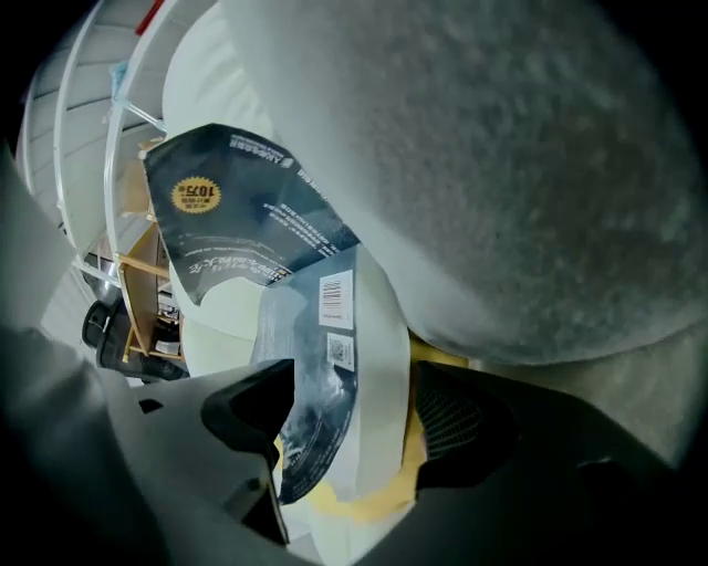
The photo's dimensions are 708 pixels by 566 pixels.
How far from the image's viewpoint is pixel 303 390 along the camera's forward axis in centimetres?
12.1

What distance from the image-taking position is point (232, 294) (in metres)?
0.301

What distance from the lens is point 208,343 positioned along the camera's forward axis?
12.52 inches

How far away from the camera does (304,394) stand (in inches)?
4.70

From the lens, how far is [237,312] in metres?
0.315

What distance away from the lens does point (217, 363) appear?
0.305 metres

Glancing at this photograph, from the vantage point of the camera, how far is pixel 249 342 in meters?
0.343

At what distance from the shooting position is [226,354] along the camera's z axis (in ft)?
1.041

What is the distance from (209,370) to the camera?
0.296m
